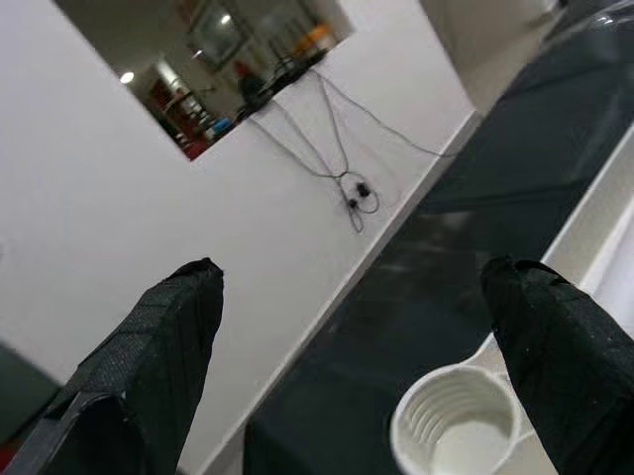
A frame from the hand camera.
> Distance between the surface at (289,382) and the surface at (499,286) please
10.0 in
> Distance between the surface at (611,430) and the surface at (157,385) please
2.9 in
> Distance between the surface at (535,408) and the surface at (160,377) please
2.8 in
> Let me know the depth of the surface at (157,385).
2.7 in
